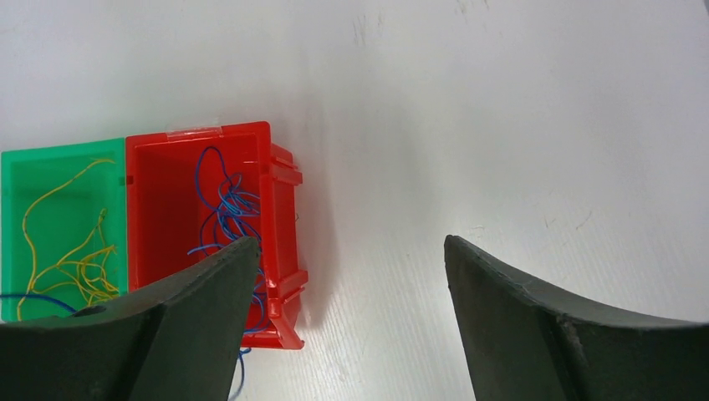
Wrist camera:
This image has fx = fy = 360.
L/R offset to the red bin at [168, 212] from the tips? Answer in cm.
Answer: 15.7 cm to the left
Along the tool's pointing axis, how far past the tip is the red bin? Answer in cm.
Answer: Roughly 10.6 cm
